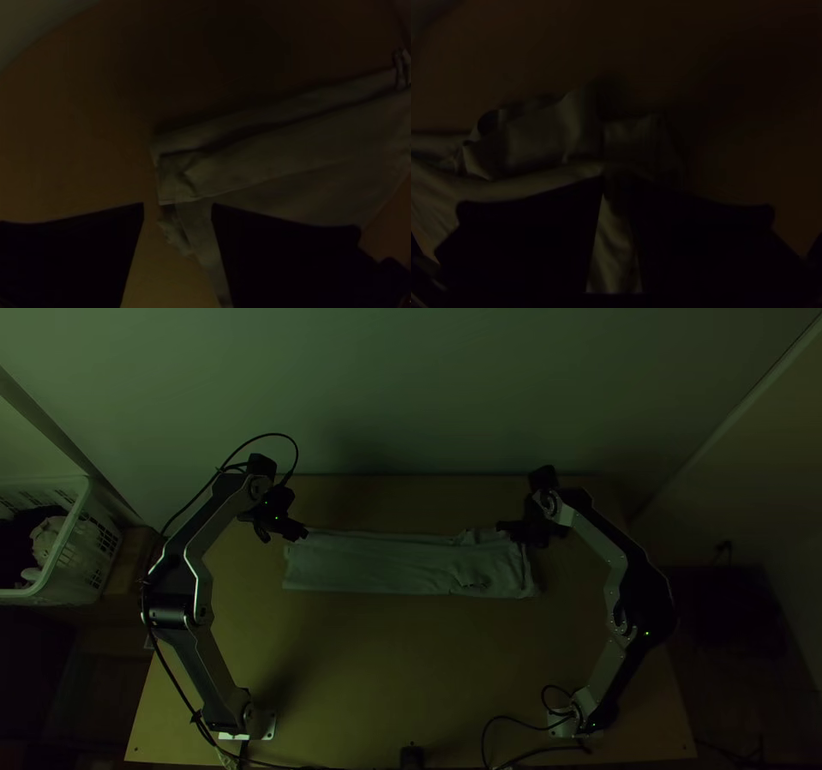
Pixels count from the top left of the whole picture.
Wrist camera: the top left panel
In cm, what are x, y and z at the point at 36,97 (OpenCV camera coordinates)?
(-18.6, -6.6, 15.3)

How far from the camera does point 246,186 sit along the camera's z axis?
168mm

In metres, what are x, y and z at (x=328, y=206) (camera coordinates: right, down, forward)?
(0.134, 0.054, 0.177)

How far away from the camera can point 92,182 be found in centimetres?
15.8

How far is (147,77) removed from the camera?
0.547 feet

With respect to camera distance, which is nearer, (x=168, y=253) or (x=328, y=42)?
(x=168, y=253)

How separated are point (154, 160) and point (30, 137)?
0.15 m

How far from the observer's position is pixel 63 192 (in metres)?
0.15

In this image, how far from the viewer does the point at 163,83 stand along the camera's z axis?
168 mm

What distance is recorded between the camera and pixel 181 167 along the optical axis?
16.1cm

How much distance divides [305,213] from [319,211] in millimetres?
21

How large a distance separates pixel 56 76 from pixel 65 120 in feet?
0.19

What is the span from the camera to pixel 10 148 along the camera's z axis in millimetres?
147

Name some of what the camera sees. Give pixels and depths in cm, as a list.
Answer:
- dark groove [258, 127]: 17.0 cm

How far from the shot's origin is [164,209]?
0.536 feet

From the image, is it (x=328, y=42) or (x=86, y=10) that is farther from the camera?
(x=328, y=42)

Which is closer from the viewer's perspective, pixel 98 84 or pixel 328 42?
pixel 98 84

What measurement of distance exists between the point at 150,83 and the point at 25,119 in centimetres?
15.6
